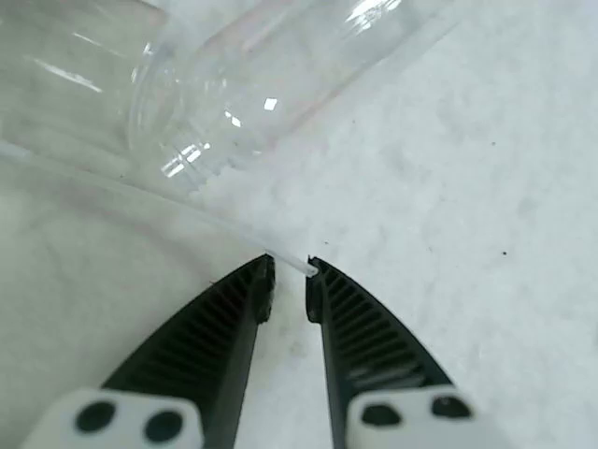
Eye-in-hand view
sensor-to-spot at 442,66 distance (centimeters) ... 16.9
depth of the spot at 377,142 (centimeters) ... 16.1
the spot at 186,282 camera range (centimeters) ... 14.6
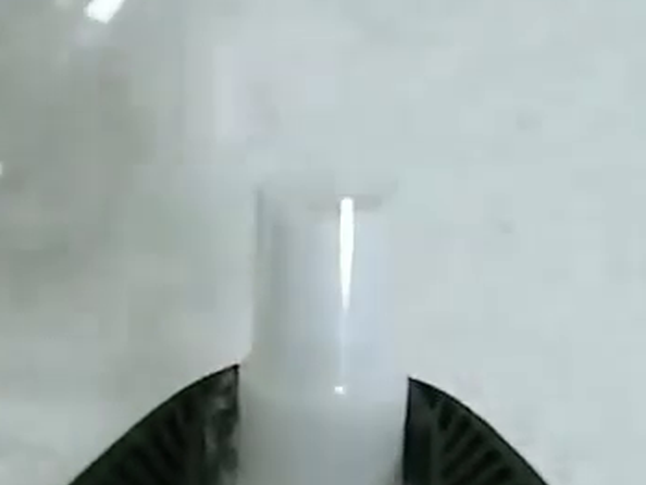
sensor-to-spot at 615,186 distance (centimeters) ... 18.4
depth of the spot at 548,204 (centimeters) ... 18.4
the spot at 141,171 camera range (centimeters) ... 18.6
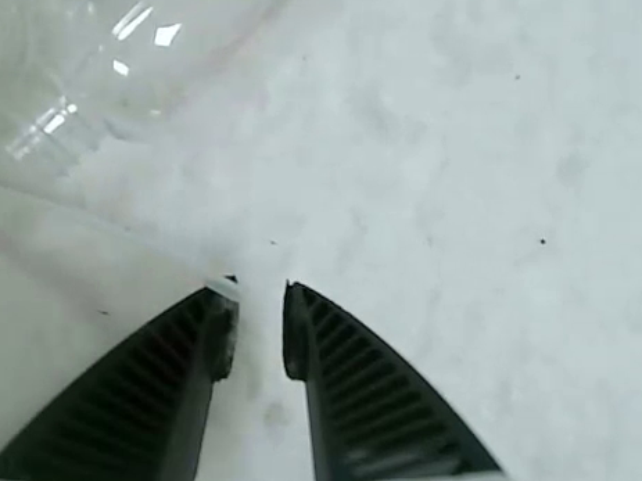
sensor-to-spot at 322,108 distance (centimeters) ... 15.8
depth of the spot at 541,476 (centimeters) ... 15.8
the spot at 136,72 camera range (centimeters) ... 15.0
